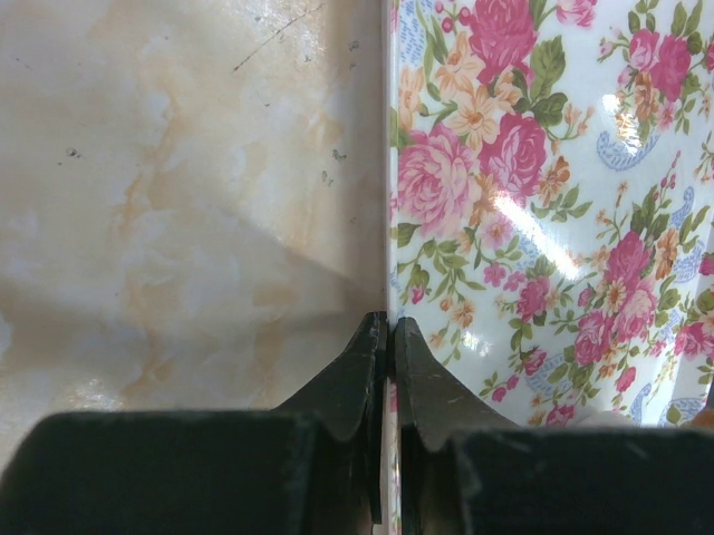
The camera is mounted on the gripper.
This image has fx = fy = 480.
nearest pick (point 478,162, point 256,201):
point 256,201
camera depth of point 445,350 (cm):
17.0
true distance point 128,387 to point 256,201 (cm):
5.7
